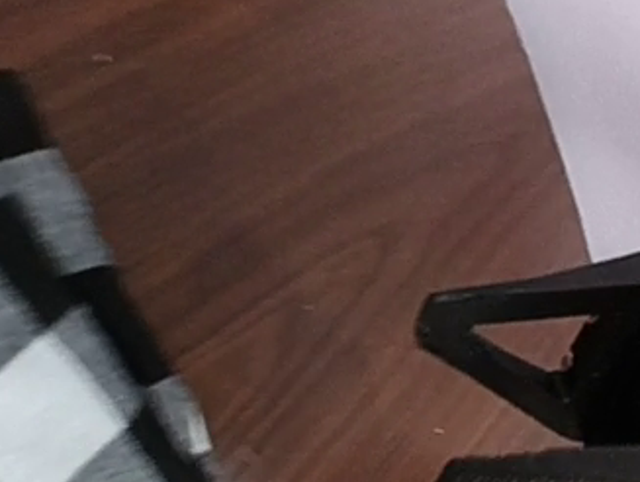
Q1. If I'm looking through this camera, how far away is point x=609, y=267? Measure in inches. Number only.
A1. 7.4

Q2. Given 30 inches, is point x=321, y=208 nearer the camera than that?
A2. Yes

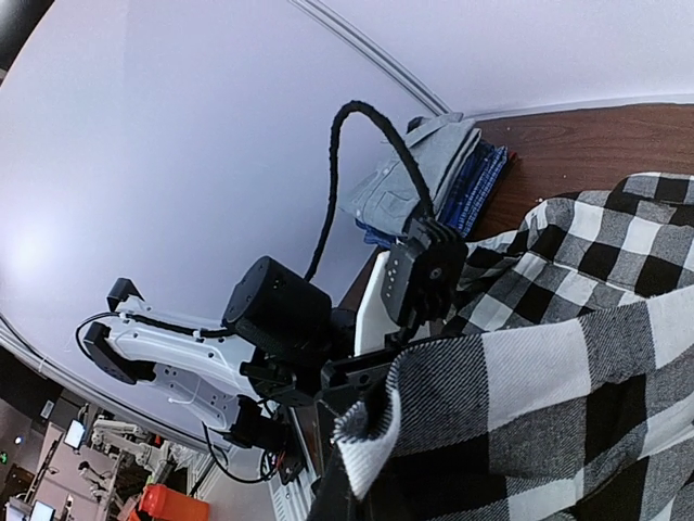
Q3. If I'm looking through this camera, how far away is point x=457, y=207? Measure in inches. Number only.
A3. 20.6

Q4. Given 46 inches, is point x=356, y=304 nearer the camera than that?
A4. Yes

